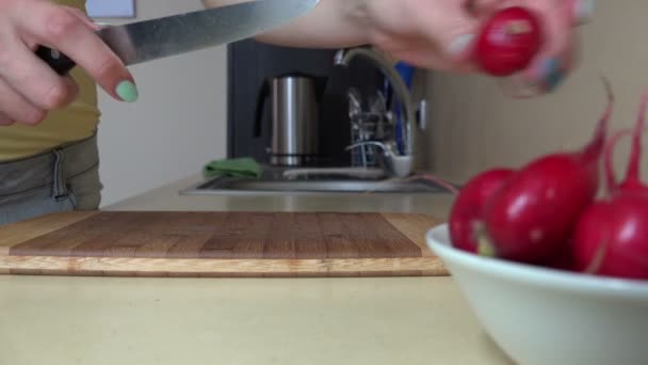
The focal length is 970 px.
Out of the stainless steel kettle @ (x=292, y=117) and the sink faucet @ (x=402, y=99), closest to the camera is the sink faucet.
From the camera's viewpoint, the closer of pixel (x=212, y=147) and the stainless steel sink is the stainless steel sink.
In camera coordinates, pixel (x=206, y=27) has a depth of 4.0 ft.
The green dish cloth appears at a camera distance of 6.3 ft.
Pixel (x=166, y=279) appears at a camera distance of 3.7 ft.
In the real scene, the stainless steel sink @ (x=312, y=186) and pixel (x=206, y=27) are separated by 2.4 ft, point to point.
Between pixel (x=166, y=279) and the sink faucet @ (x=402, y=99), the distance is 3.3 ft.
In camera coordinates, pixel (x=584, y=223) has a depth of 2.9 ft.
